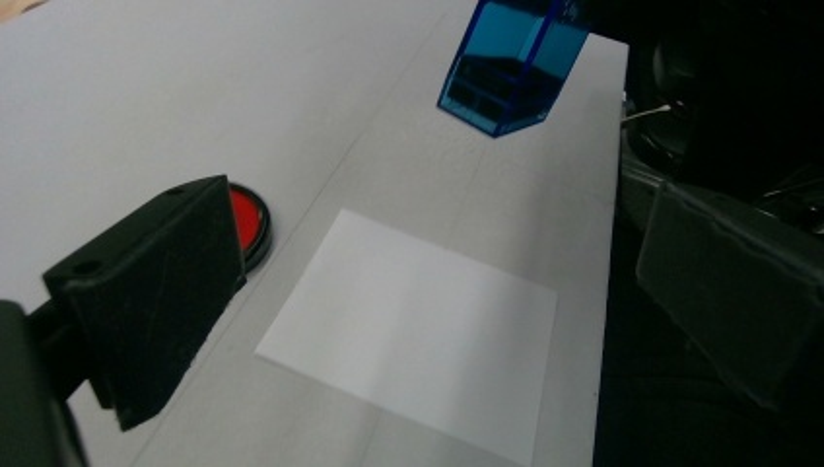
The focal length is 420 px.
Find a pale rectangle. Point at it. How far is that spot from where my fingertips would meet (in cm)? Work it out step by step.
Where the fingertips would meet: at (430, 215), depth ≈ 10.8 cm
Pale rectangle: at (416, 327), depth ≈ 24.0 cm
Ahead = object depth - fingertip depth = 24.0 - 10.8 = 13.2 cm
Right of the fingertips ≈ -0.2 cm
Down from the fingertips ≈ 5.8 cm
Distance = √(ahead² + right² + down²) = √(13.2² + (-0.2)² + 5.8²) = 14.4 cm
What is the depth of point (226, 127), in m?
0.306
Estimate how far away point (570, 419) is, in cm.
22.4
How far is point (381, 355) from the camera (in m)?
0.228
